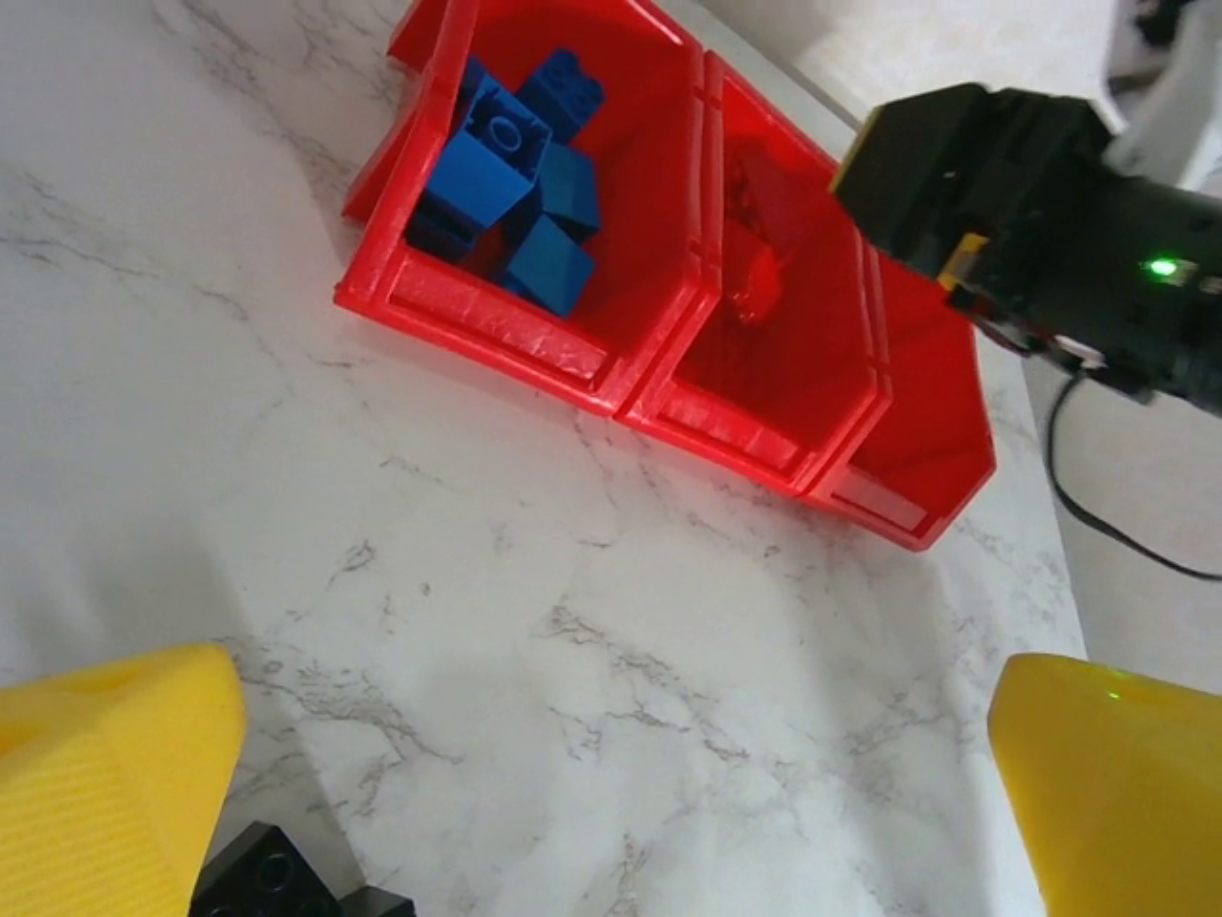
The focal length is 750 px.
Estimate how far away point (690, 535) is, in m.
0.363
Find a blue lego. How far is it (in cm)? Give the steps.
Position in the image: (558, 90)
Opposite edges: (537, 69), (587, 119)
Size in the image = √((587 − 537)² + (119 − 69)²) = 71 px
Actual size ≈ 3.0 cm
Distance from the camera = focal length × actual size / size in the image = 750 × 3.0 / 71 = 31.7 cm
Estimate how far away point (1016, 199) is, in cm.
23.3
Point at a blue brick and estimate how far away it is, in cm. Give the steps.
Position in the image: (485, 170)
Opposite edges: (454, 222), (523, 105)
Size in the image = √((523 − 454)² + (222 − 105)²) = 136 px
Actual size ≈ 5.0 cm
Distance from the camera = focal length × actual size / size in the image = 750 × 5.0 / 136 = 27.6 cm
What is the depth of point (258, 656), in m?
0.227
